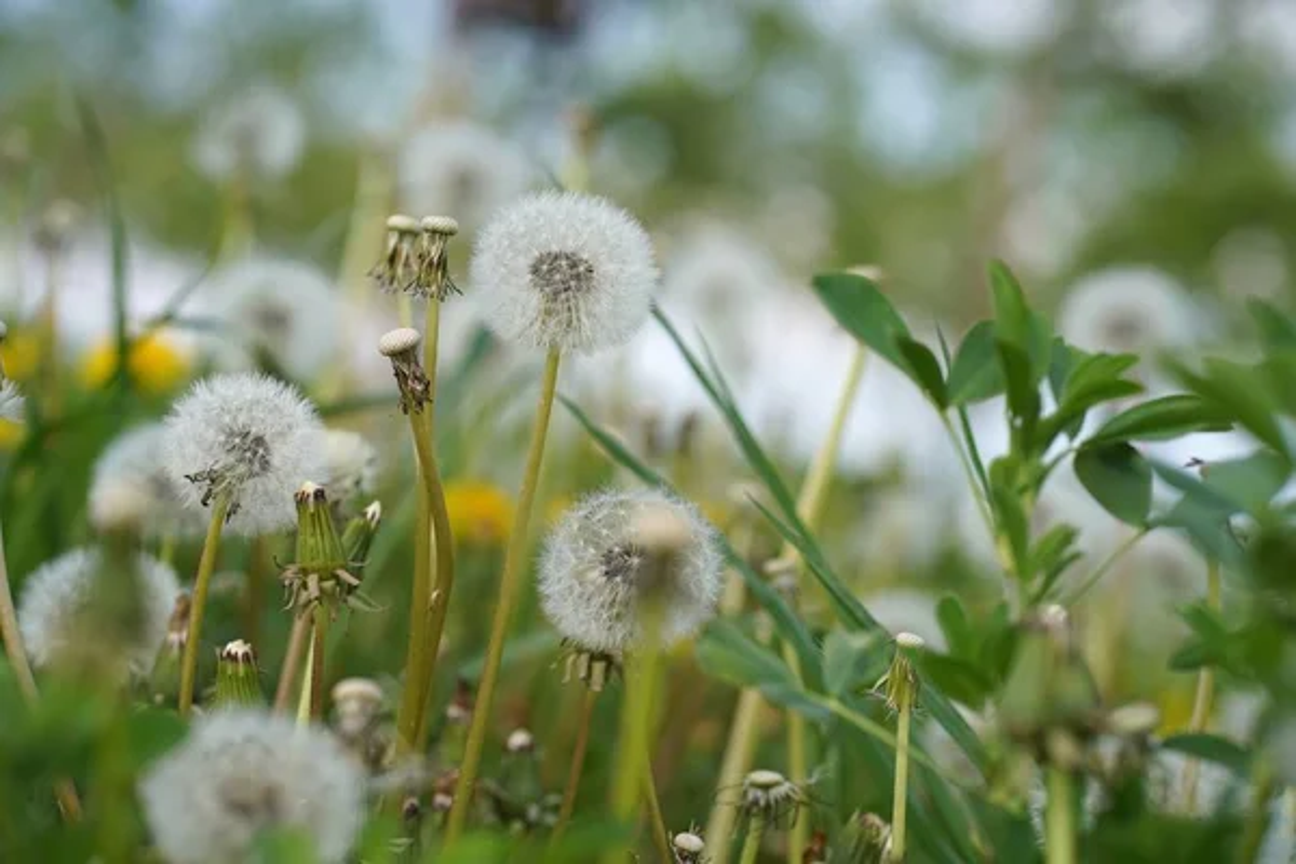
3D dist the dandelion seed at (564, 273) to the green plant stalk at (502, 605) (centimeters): 9
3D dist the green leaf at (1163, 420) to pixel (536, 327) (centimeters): 15
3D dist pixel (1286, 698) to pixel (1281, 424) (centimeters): 7
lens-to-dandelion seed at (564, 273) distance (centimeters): 56
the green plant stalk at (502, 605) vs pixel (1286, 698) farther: green plant stalk at (502, 605)
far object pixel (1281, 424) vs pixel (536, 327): pixel (536, 327)
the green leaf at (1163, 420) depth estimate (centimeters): 56
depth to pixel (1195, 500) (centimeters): 54
